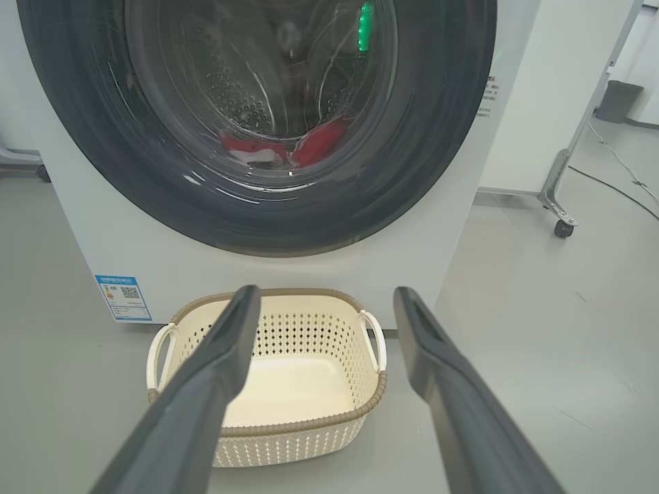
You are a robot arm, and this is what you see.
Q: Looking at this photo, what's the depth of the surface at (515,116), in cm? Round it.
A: 99
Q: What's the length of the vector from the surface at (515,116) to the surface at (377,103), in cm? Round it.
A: 79
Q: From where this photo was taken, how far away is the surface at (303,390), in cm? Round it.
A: 53
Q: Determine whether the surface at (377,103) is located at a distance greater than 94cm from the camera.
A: no
